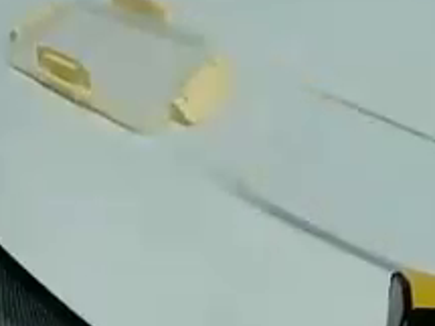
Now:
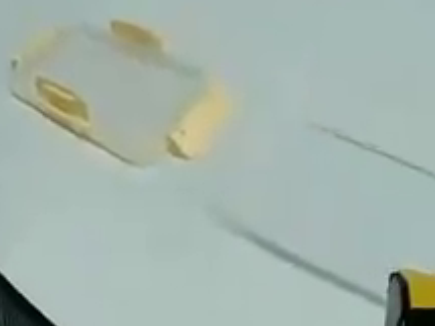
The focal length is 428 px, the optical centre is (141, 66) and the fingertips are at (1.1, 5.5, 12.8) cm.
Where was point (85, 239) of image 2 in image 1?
[88, 209]
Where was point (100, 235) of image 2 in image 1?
[102, 204]
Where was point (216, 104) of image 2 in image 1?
[219, 71]
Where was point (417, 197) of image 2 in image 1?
[424, 165]
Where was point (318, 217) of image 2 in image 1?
[325, 183]
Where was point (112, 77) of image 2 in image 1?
[113, 47]
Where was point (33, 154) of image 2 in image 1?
[34, 125]
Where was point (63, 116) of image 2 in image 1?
[64, 85]
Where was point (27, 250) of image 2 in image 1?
[30, 225]
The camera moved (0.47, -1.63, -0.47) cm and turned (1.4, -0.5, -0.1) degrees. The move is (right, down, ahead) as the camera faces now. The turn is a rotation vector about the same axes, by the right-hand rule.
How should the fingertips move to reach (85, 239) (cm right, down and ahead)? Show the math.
Match in image 1: (88, 209)
Lens distortion: too large to triangulate
Depth by eye ~ 25.8 cm
Right of the camera ~ -3.6 cm
Down from the camera ~ 11.2 cm
Offset = (right, down, depth) - fingertips = (-3.6, 11.2, 25.8) - (1.1, 5.5, 12.8) = (-4.7, 5.7, 13.0) cm
If I closed now, would that point be between the fingertips? no
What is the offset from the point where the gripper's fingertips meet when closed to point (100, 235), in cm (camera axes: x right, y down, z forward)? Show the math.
Match in image 1: (102, 204)
Lens distortion: too large to triangulate
Depth by eye ~ 25.9 cm
Right of the camera ~ -2.7 cm
Down from the camera ~ 10.9 cm
Offset = (right, down, depth) - fingertips = (-2.7, 10.9, 25.9) - (1.1, 5.5, 12.8) = (-3.8, 5.4, 13.1) cm
If I closed now, would that point be between the fingertips? no
